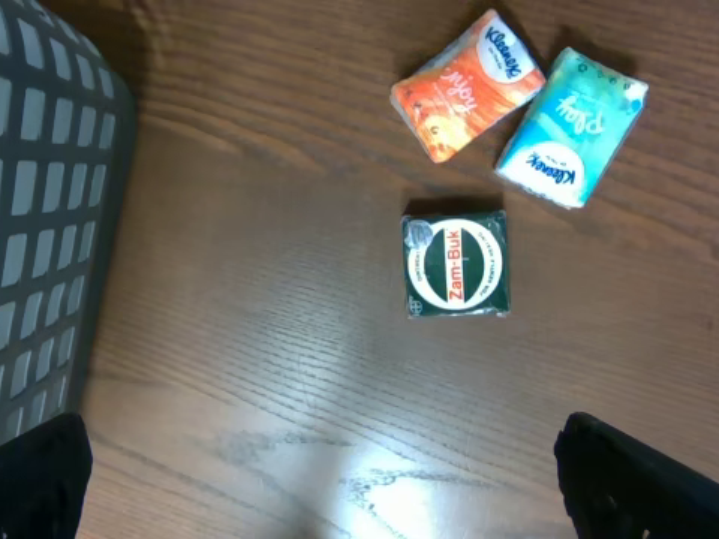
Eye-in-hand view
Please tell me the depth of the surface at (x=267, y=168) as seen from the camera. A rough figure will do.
roughly 33 cm
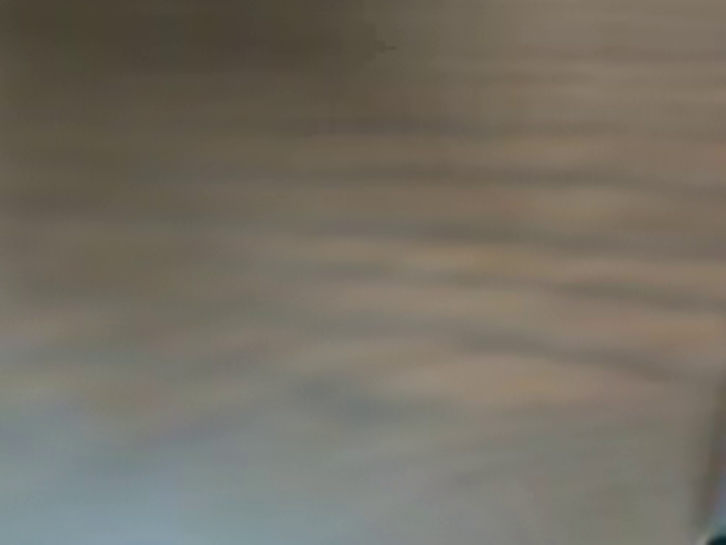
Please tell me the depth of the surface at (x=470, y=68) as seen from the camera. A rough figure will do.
roughly 26 cm
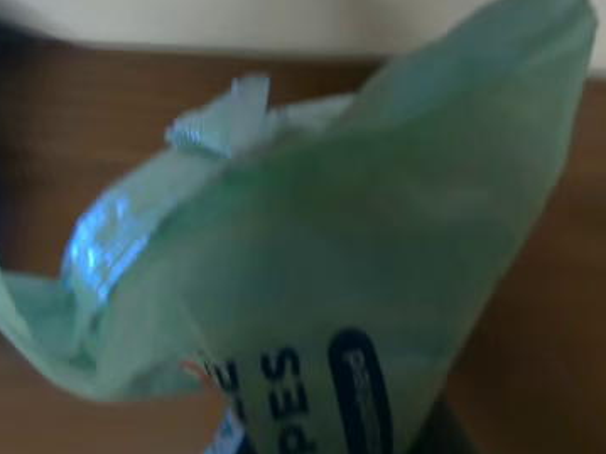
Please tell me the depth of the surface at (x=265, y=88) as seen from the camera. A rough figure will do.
roughly 29 cm
